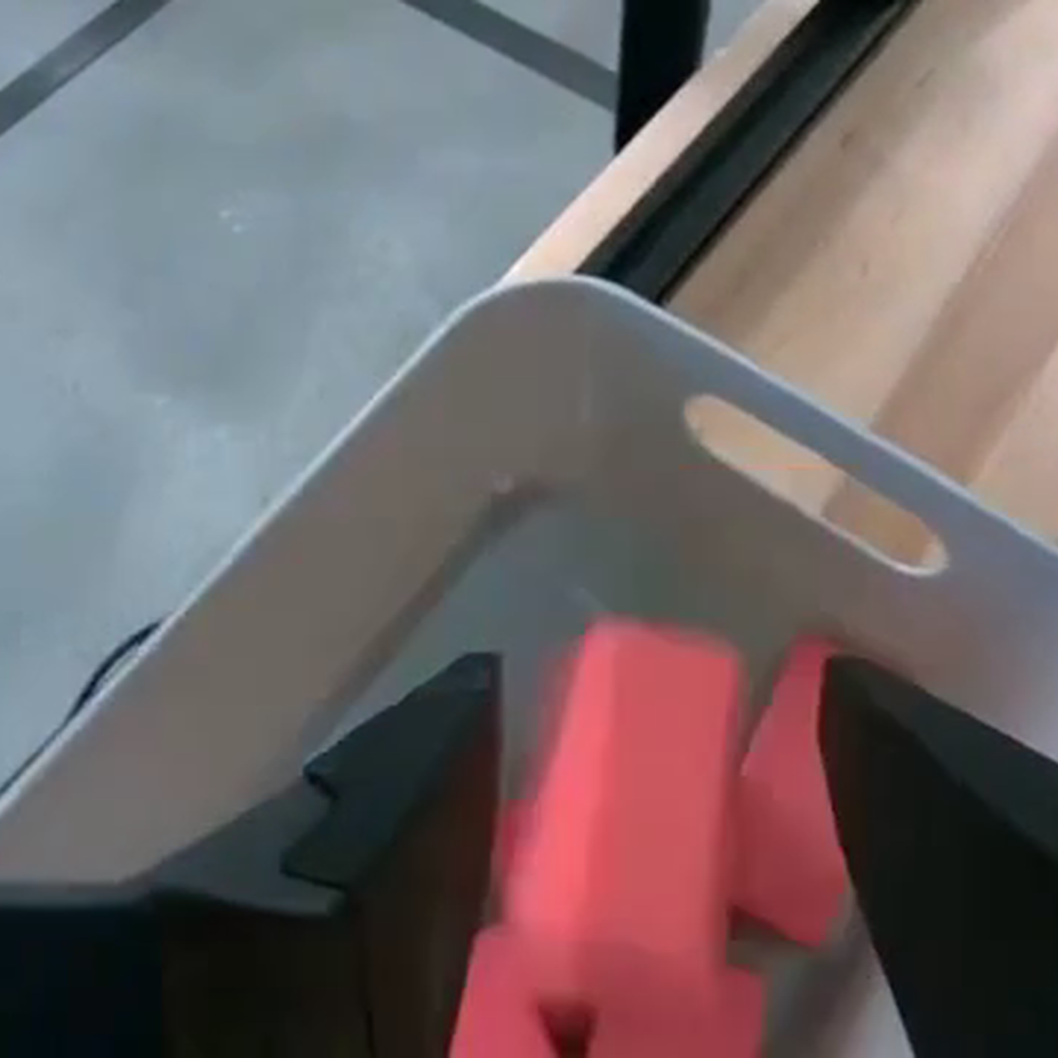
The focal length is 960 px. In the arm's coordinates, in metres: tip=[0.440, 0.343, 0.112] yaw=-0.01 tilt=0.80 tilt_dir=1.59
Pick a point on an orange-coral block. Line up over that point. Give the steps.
Orange-coral block: pixel (630, 780)
Where the gripper would land: (658, 819)
Gap right in the picture ≈ -0.005 m
Gap up in the picture ≈ 0.008 m
Picture right, in the arm's axes = (cos(yaw), sin(yaw)) = (cos(-0.01), sin(-0.01)) = (1.000, -0.010)
Picture up, in the arm's axes = (-sin(yaw), cos(yaw)) = (0.010, 1.000)
Move = gap right × picture right + gap up × picture up = -0.005 × (1.000, -0.010) + 0.008 × (0.010, 1.000) = (-0.005, 0.008) m
New position = tip + move = (0.440, 0.343) + (-0.005, 0.008) = (0.435, 0.351) m
Distance to move = √((-0.005)² + 0.008²) = 0.009 m
Already lined up (within 0.02 m)? 0.009 < 0.02, so yes
